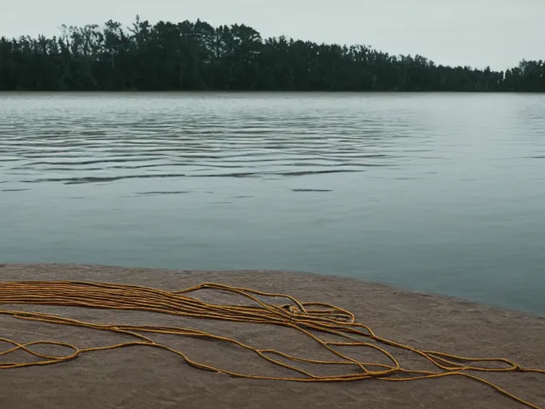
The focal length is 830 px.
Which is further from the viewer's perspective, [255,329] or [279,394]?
[255,329]

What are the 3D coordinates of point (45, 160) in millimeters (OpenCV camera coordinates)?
(-4990, -956, 18085)

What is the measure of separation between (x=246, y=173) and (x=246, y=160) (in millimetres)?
2826

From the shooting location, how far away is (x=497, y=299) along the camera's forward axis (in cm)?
684

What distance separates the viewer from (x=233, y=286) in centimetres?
683

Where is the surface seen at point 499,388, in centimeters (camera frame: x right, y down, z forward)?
(123, 99, 459)

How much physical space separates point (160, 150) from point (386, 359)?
16.5 metres

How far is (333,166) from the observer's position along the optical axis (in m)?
17.2

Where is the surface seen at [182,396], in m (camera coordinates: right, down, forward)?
(-0.47, 1.00, 4.33)

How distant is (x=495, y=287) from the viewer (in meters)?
7.22

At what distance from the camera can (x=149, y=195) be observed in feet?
41.4

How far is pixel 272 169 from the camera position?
16.3 m

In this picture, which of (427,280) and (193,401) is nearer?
(193,401)

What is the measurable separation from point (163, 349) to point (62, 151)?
16.4 meters

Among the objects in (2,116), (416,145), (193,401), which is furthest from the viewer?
(2,116)

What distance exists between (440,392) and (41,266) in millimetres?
4170

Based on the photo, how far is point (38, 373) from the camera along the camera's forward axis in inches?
184

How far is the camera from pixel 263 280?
23.1 feet

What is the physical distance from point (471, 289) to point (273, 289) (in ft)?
5.68

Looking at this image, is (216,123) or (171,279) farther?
(216,123)

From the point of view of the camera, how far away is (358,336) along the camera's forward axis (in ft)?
18.0

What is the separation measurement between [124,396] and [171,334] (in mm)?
1184

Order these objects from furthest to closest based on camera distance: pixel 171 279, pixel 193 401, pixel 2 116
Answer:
1. pixel 2 116
2. pixel 171 279
3. pixel 193 401
